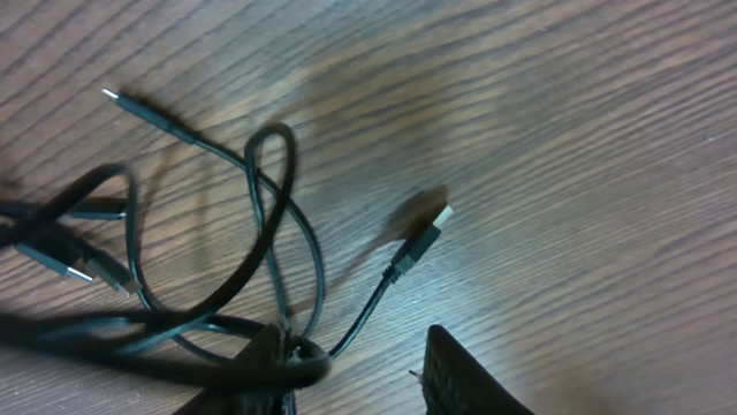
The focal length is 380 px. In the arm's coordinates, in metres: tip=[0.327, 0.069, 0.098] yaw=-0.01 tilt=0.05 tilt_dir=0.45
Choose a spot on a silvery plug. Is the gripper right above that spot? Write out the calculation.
Silvery plug: at (428, 235)
Going straight down, the gripper lands at: (358, 191)
Gap right in the image ≈ 0.036 m
Gap up in the image ≈ -0.024 m
Image right, in the arm's axes = (cos(yaw), sin(yaw)) = (cos(-0.01), sin(-0.01)) = (1.000, -0.010)
Image up, in the arm's axes = (-sin(yaw), cos(yaw)) = (0.010, 1.000)
Move = gap right × image right + gap up × image up = 0.036 × (1.000, -0.010) + (-0.024) × (0.010, 1.000) = (0.036, -0.024) m
New position = tip + move = (0.327, 0.069) + (0.036, -0.024) = (0.363, 0.045) m
Length of the move = √(0.036² + (-0.024)²) = 0.043 m
Lined up (within 0.02 m)? 0.043 ≥ 0.02, so no
